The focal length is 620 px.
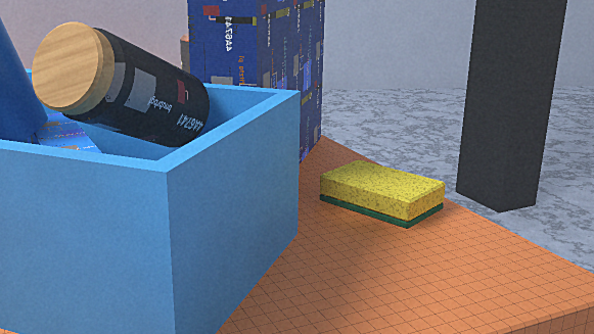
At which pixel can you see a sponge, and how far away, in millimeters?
(382, 192), 533 millimeters

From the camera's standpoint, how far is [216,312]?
0.371 metres

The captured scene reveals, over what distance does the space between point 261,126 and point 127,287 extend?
13.9 cm

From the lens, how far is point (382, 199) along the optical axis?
533 millimetres

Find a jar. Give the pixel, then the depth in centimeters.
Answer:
(118, 86), 37.0 centimeters

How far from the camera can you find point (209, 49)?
19.72 inches

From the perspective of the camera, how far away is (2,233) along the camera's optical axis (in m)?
0.344

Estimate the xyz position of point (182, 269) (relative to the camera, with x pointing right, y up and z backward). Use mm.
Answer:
(-60, -54, -321)

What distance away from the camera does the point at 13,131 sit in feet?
1.400

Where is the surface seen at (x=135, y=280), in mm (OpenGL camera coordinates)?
(-86, -60, -320)

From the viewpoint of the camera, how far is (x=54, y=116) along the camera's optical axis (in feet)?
1.644

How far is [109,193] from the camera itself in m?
0.308

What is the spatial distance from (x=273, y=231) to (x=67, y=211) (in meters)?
0.169

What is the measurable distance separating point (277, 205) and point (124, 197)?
0.166m

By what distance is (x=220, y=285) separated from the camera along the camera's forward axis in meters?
0.372
